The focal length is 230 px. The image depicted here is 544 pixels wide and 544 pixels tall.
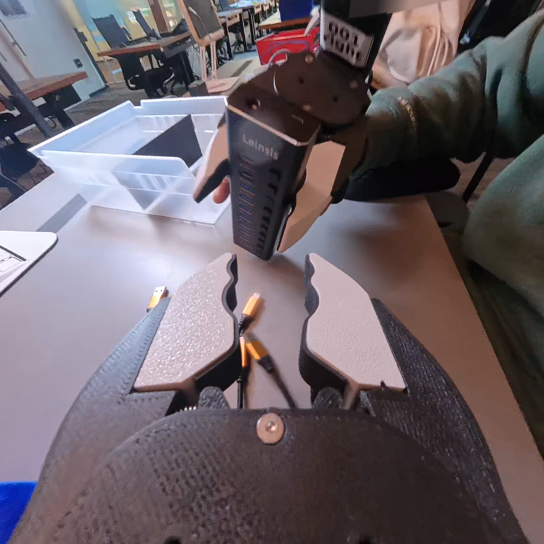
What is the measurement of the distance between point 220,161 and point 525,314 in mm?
258

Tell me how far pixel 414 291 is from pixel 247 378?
179 millimetres

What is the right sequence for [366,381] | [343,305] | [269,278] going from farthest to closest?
[269,278] > [343,305] > [366,381]

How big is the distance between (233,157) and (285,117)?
43mm

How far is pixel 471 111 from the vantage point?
27.8 cm

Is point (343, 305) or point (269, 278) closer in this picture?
point (343, 305)

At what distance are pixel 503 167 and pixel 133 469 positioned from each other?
1879mm

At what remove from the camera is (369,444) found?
0.156ft

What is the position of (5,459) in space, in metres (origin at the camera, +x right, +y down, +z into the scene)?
(-0.209, 0.147, 0.179)

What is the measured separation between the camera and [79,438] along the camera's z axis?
0.051 m

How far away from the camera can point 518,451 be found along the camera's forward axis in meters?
0.144

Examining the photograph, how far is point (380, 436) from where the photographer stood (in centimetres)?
4.9

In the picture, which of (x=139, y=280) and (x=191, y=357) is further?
(x=139, y=280)

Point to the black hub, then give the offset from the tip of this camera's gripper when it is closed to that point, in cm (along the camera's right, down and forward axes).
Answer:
(262, 188), offset (-0.6, -5.0, 1.7)

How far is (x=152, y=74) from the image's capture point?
9.436 feet

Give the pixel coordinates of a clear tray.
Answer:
(118, 159)

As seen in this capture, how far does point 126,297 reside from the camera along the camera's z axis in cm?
26.8

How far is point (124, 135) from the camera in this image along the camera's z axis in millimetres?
452

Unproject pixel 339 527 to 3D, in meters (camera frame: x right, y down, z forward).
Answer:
(0.011, 0.042, 0.038)
